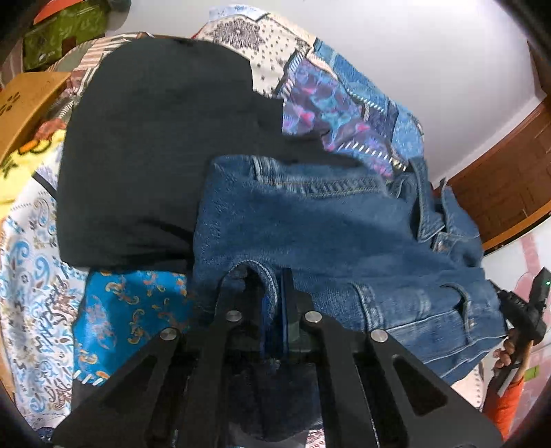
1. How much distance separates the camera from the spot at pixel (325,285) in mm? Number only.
118
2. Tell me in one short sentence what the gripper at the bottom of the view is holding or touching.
It is pinching a fold of blue denim fabric.
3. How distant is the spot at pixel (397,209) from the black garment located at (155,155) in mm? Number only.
191
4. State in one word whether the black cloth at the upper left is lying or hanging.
Lying
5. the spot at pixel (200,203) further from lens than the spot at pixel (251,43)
No.
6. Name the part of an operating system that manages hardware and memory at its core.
The kernel
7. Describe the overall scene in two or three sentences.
A blue denim jacket and a piece of black clothing lie on a colourful patchwork bedspread. Dark gripper fingers reach in from the bottom of the view and pinch the denim. At the right edge, a hand beside an orange sleeve holds another black device near the end of the jacket's sleeve.
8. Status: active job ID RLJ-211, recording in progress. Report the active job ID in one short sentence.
The active job ID is RLJ-211.
